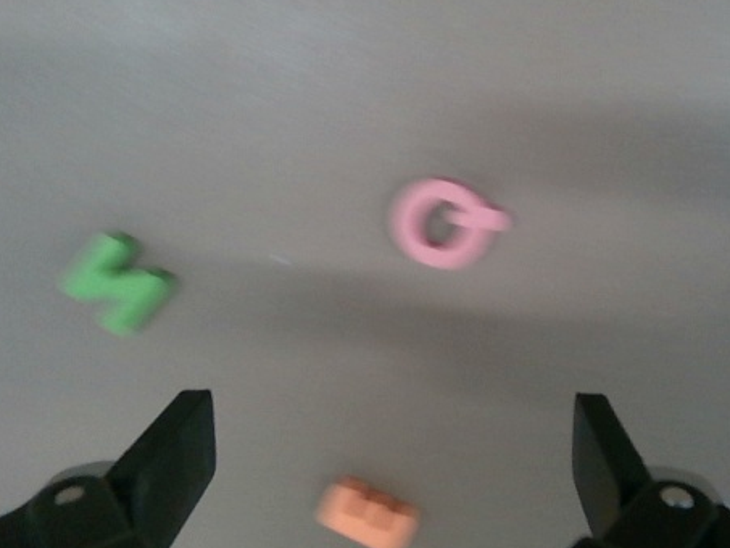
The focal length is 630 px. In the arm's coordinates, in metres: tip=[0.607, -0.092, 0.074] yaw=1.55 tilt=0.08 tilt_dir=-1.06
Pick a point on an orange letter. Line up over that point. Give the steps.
Orange letter: pixel (368, 516)
Going straight down, the gripper lands at: (420, 325)
Offset right in the picture ≈ -0.022 m
Offset up in the picture ≈ -0.078 m
Picture right, in the arm's axes = (cos(yaw), sin(yaw)) = (cos(1.55), sin(1.55)) = (0.021, 1.000)
Picture up, in the arm's axes = (-sin(yaw), cos(yaw)) = (-1.000, 0.021)
Move = offset right × picture right + offset up × picture up = -0.022 × (0.021, 1.000) + (-0.078) × (-1.000, 0.021) = (0.078, -0.024) m
Target = tip + move = (0.607, -0.092) + (0.078, -0.024) = (0.685, -0.116) m
Distance to move = √(0.078² + (-0.024)²) = 0.082 m
Lined up already (within 0.02 m)? 0.082 ≥ 0.02, so no
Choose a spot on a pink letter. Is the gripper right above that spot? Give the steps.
Pink letter: pixel (443, 223)
Going straight down, the gripper lands at: (420, 325)
Offset right in the picture ≈ 0.010 m
Offset up in the picture ≈ 0.041 m
Picture right, in the arm's axes = (cos(yaw), sin(yaw)) = (cos(1.55), sin(1.55)) = (0.021, 1.000)
Picture up, in the arm's axes = (-sin(yaw), cos(yaw)) = (-1.000, 0.021)
Move = offset right × picture right + offset up × picture up = 0.010 × (0.021, 1.000) + 0.041 × (-1.000, 0.021) = (-0.041, 0.011) m
Target = tip + move = (0.607, -0.092) + (-0.041, 0.011) = (0.566, -0.081) m
Distance to move = √((-0.041)² + 0.011²) = 0.042 m
Lined up (within 0.02 m)? 0.042 ≥ 0.02, so no
